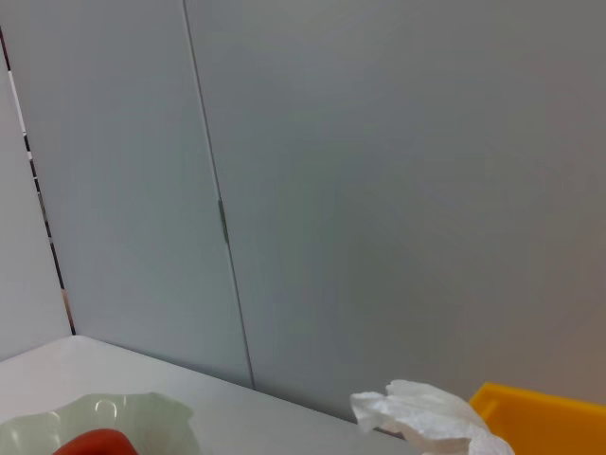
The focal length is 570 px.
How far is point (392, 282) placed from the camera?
492 millimetres

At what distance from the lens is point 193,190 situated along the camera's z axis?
2.063 feet

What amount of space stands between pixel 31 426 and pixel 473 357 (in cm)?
39.3

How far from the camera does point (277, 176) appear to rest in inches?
21.40

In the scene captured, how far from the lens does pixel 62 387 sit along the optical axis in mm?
721

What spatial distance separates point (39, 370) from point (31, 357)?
6.0 cm

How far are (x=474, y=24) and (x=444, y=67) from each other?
3.5cm

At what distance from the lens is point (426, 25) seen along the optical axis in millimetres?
413

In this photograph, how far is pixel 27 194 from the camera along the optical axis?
851 mm

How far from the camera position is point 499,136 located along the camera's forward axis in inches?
15.77

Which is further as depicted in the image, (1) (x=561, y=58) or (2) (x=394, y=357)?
(2) (x=394, y=357)

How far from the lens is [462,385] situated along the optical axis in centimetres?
47.5

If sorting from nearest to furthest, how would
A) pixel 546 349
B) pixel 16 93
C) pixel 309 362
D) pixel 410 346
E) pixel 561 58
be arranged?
pixel 561 58 → pixel 546 349 → pixel 410 346 → pixel 309 362 → pixel 16 93

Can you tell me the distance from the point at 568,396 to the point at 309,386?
0.261 metres

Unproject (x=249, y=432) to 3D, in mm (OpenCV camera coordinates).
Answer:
(-57, 195, 553)

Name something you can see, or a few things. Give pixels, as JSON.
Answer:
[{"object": "can", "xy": [540, 421]}, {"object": "paper ball", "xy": [426, 417]}]

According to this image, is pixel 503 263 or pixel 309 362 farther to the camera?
pixel 309 362

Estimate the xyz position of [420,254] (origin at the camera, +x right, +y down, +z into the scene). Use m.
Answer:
(0.091, 0.021, 0.466)
